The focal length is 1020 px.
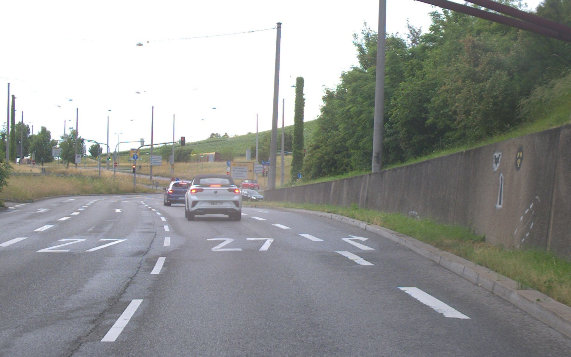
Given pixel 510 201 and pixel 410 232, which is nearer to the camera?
pixel 510 201

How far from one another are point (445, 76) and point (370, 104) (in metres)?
11.3

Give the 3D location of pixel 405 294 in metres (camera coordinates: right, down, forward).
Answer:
(1.50, 1.46, 12.56)

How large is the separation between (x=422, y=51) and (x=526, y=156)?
71.4ft

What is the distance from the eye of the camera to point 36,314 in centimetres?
1073

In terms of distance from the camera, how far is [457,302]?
1188cm

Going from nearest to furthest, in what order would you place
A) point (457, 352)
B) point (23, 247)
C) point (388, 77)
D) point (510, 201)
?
point (457, 352)
point (510, 201)
point (23, 247)
point (388, 77)

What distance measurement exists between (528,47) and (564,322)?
1983cm

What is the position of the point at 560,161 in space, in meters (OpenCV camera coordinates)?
(4.34, -0.20, 15.99)

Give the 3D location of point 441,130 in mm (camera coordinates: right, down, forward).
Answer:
(5526, -1551, 35699)

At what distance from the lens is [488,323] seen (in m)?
10.3

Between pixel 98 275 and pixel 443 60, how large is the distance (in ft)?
72.9

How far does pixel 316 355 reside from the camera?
8365mm

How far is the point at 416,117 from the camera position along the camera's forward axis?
115ft

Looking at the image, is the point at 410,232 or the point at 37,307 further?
the point at 410,232

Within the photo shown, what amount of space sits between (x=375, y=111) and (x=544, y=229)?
23360 millimetres

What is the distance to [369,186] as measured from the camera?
3865 cm

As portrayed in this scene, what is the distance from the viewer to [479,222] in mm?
21293

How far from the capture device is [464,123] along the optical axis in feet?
106

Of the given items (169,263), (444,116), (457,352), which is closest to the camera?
(457,352)

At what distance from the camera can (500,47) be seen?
28.3 meters

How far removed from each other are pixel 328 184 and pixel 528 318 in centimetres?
3897

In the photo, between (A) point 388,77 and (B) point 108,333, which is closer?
(B) point 108,333
